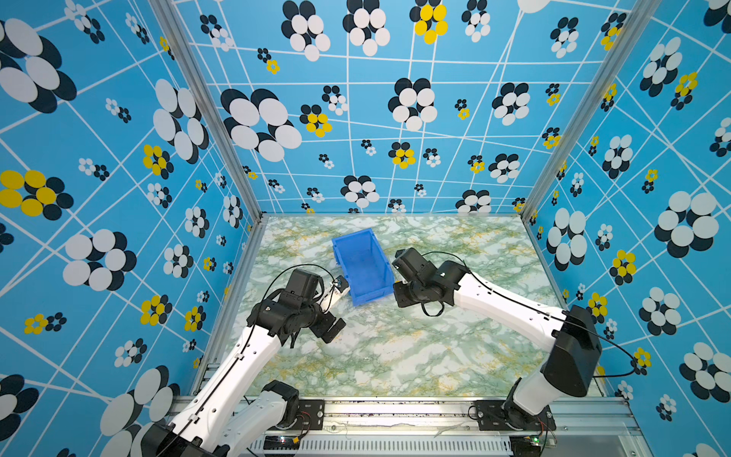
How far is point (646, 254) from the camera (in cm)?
71.0
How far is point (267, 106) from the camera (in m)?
0.903
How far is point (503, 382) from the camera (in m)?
0.804
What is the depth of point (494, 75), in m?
0.837
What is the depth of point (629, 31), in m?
0.720
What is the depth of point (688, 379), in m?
0.618
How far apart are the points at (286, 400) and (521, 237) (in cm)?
102.0
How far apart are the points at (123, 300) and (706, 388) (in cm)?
125.7
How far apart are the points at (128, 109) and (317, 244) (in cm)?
67.1
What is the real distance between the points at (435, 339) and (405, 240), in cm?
40.4
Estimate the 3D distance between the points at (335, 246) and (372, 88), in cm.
52.3
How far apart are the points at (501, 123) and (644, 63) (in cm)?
35.1
